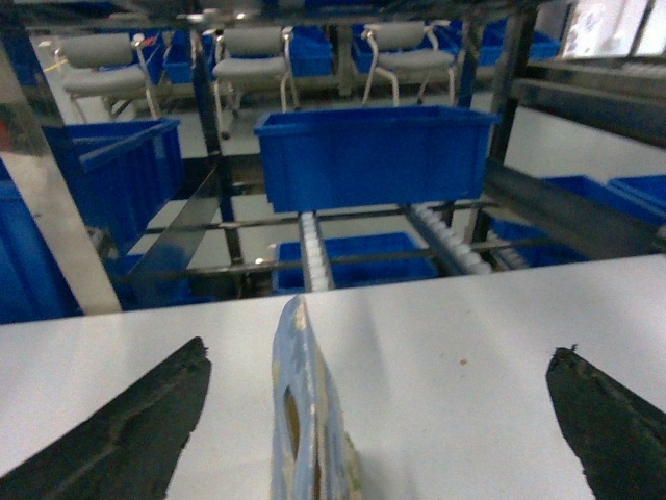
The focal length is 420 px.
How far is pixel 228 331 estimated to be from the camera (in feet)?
1.29

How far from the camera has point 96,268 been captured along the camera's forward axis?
1.276 ft

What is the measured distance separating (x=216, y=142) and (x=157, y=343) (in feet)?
2.56

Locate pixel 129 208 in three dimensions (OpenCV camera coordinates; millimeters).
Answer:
(-354, -87, 696)

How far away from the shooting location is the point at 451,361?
0.36 metres

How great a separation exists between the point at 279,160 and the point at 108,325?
1.583 ft

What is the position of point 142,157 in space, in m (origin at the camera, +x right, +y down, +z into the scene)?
(-0.380, -0.197, 0.793)

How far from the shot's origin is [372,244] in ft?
4.05

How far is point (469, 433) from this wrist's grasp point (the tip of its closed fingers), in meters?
0.24

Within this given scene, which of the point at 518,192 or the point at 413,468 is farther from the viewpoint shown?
the point at 518,192

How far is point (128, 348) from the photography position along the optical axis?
1.243 feet

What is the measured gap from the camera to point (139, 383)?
0.08m

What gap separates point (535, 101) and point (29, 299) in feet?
3.32

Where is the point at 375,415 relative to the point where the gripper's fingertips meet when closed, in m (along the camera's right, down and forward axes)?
(0.018, 0.096, 0.216)

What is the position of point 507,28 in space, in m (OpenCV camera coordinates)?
(0.384, -0.533, 0.945)

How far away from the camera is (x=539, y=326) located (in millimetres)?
387

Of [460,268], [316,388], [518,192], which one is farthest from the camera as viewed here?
[518,192]

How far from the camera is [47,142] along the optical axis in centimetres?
31.8

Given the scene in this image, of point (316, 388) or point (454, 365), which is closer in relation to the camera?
point (316, 388)

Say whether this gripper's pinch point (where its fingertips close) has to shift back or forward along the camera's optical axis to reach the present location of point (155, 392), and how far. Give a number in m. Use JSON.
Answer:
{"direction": "back", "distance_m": 0.024}

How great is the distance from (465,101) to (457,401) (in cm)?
93.1

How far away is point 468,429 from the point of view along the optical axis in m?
0.30

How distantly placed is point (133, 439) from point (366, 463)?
25.0 centimetres

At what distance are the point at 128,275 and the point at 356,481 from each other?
0.32 meters

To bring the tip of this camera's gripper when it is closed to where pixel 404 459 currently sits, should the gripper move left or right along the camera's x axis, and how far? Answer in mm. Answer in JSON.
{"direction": "right", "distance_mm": 36}

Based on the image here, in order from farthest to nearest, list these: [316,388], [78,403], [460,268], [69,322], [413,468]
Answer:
[460,268] → [69,322] → [78,403] → [413,468] → [316,388]

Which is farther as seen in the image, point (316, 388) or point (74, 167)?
point (74, 167)
